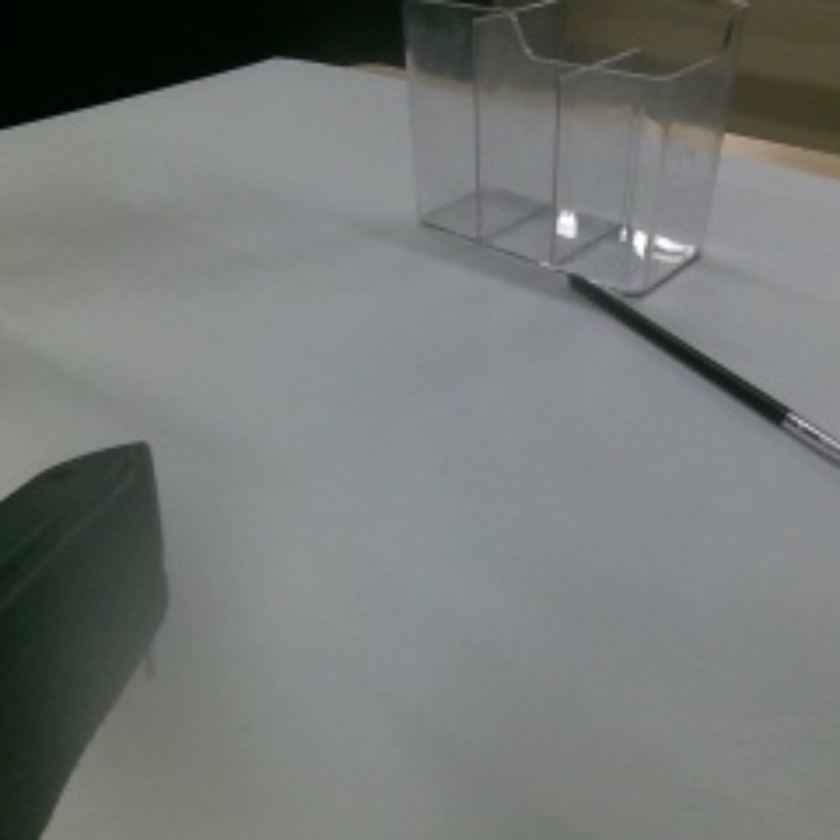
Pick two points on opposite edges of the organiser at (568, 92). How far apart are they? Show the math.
Actual size ~ 13.2 cm
Edges: (414, 147), (719, 147)
Apparent size = 719 - 414 = 305 px
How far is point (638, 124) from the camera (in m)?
0.265
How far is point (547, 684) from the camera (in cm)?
17.2
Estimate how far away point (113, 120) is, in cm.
53.7
